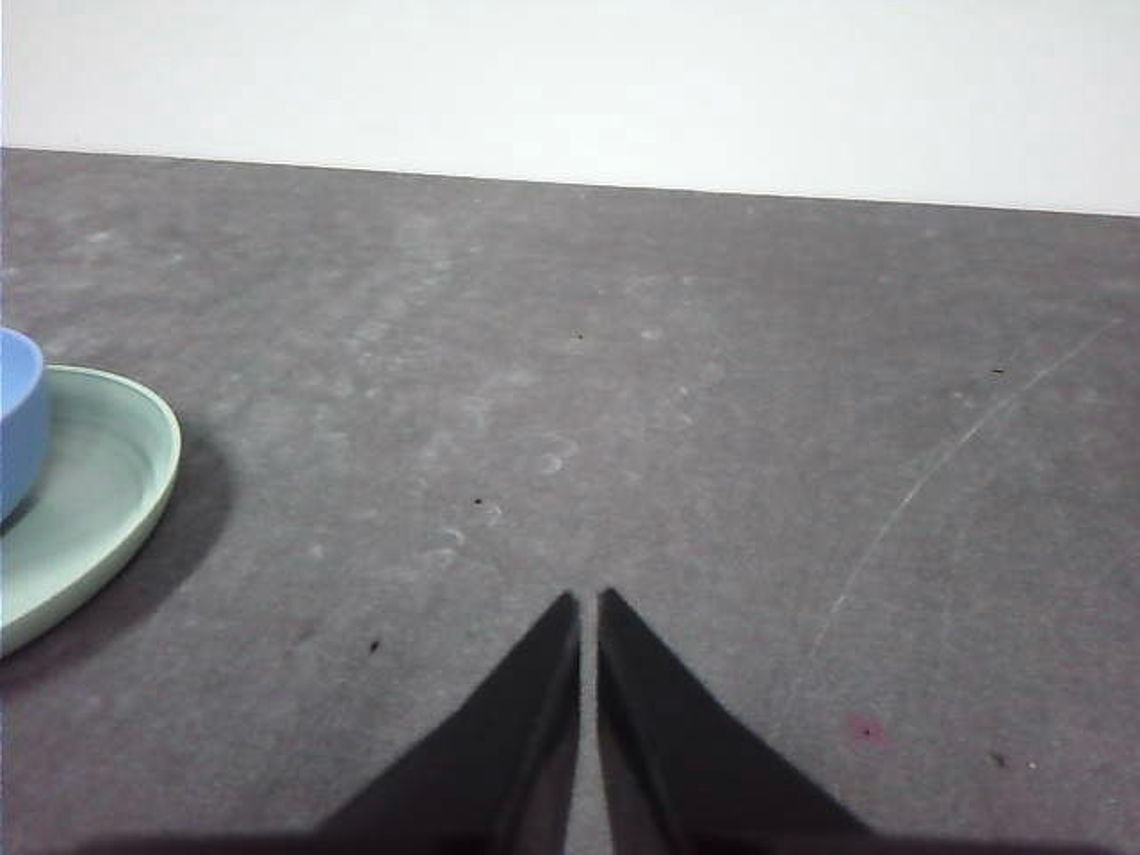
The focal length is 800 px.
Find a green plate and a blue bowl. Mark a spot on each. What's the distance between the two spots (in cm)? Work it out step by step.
Green plate: pixel (100, 494), depth ≈ 33.1 cm
Blue bowl: pixel (22, 360), depth ≈ 31.3 cm
Difference across the image ≈ 5.7 cm
Depth difference = 33.1 − 31.3 = 1.8 cm
Total distance = √(difference across the image² + depth difference²) = √(5.7² + 1.8²) = 6.0 cm
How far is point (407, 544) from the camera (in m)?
0.311
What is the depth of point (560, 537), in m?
0.315
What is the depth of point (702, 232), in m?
0.601
